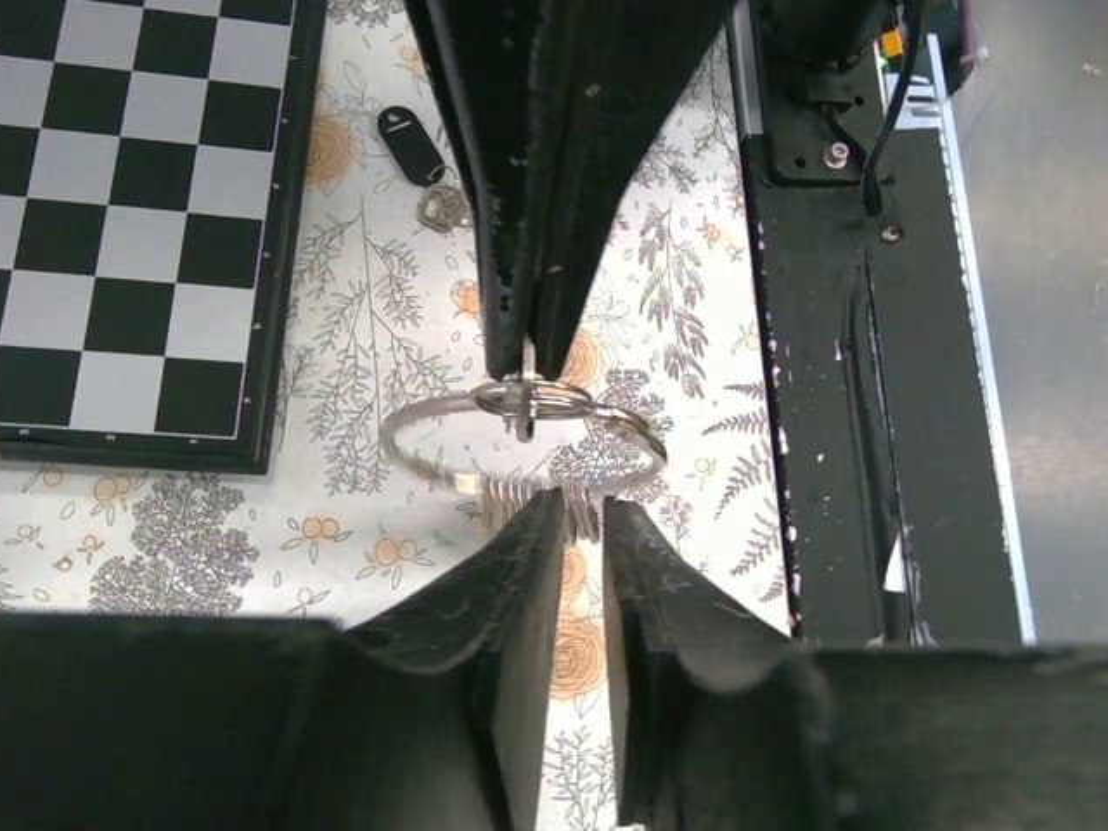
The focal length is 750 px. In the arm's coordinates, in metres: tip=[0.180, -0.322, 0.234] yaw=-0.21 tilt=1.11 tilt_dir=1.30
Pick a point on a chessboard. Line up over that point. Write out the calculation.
Chessboard: at (80, 128)
Where the gripper would land: (530, 568)
Gap right in the image: about -0.220 m
Gap up in the image: about 0.203 m
Image right, in the arm's axes = (cos(yaw), sin(yaw)) = (cos(-0.21), sin(-0.21)) = (0.978, -0.208)
Image up, in the arm's axes = (-sin(yaw), cos(yaw)) = (0.208, 0.978)
Move = gap right * image right + gap up * image up = -0.220 * (0.978, -0.208) + 0.203 * (0.208, 0.978) = (-0.173, 0.244) m
Goal = tip + move = (0.180, -0.322) + (-0.173, 0.244) = (0.007, -0.078) m
Distance to move = sqrt((-0.173)^2 + 0.244^2) = 0.299 m
Lined up already (within 0.02 m)? 0.299 >= 0.02, so no
